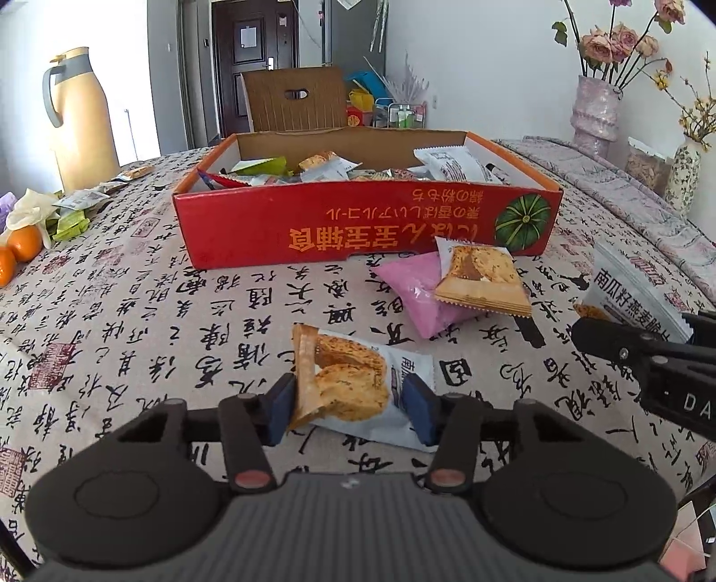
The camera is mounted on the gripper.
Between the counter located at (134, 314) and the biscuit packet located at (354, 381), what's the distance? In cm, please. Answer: 18.8 cm
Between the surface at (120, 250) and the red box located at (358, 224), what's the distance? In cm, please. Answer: 25.8 cm
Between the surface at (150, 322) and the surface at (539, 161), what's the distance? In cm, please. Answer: 73.0 cm
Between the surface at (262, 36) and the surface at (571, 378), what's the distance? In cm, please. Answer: 504.7 cm
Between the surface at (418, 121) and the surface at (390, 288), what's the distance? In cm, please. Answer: 208.6 cm
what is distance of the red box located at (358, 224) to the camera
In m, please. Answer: 0.253 m
